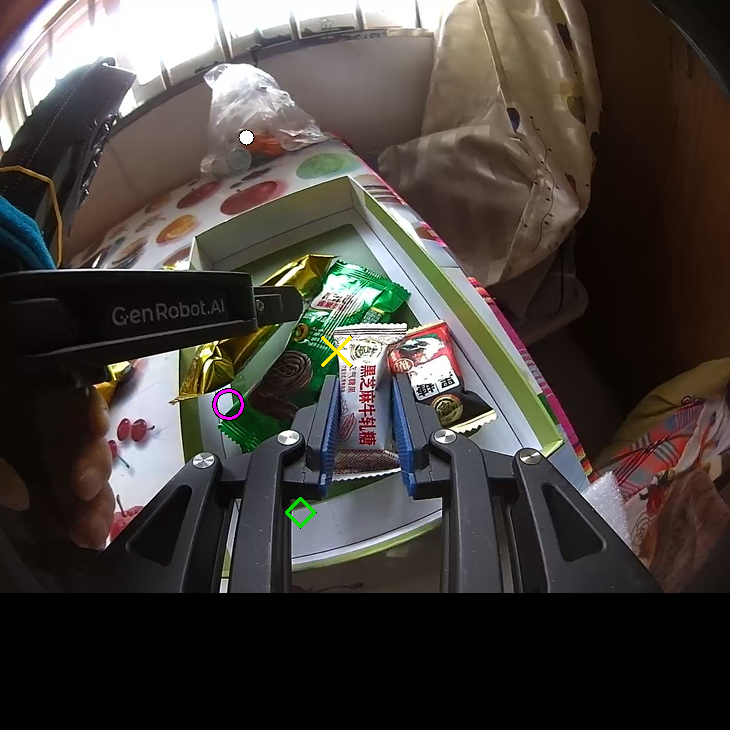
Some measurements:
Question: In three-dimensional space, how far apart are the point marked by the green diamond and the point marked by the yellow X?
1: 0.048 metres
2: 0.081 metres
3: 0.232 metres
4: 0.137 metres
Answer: 2

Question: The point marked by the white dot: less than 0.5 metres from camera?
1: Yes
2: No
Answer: 1

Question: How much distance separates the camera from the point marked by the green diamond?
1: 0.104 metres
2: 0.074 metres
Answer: 1

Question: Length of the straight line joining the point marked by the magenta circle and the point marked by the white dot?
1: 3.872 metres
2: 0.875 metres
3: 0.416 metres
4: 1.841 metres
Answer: 3

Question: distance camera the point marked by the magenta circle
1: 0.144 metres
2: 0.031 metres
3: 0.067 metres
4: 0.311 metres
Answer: 1

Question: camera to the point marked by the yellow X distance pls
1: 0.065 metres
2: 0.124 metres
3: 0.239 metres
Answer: 2

